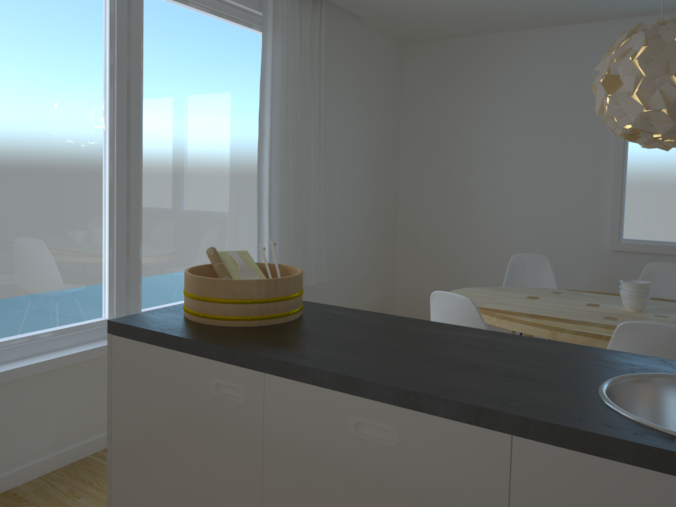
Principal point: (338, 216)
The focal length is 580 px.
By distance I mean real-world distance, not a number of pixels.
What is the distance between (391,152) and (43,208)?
11.0 ft

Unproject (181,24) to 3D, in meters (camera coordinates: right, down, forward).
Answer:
(-0.90, -1.11, 3.36)

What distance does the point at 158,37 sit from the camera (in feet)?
10.6

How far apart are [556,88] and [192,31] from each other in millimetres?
3002

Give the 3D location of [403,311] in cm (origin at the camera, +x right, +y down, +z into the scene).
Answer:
(63, 92, 565)

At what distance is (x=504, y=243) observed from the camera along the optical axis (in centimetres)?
510

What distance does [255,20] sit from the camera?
3.85 meters

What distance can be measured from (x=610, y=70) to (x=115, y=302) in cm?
274

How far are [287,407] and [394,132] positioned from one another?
14.2 ft

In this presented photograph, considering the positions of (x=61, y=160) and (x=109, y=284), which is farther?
(x=109, y=284)

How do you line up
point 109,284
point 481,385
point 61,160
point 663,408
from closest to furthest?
point 481,385, point 663,408, point 61,160, point 109,284

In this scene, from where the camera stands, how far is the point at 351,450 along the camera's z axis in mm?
1294

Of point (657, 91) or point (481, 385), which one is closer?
point (481, 385)

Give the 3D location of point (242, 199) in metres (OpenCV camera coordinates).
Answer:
(-0.63, -0.11, 3.88)

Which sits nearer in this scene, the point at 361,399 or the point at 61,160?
the point at 361,399

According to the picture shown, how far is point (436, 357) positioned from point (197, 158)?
245cm

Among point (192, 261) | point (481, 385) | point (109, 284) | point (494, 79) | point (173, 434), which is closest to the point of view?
point (481, 385)

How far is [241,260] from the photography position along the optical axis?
2.01 m

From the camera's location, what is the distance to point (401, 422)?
1.22m

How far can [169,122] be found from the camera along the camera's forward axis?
3.33 metres

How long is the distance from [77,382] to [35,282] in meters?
0.52

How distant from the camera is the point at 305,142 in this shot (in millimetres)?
4183

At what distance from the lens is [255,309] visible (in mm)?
1703
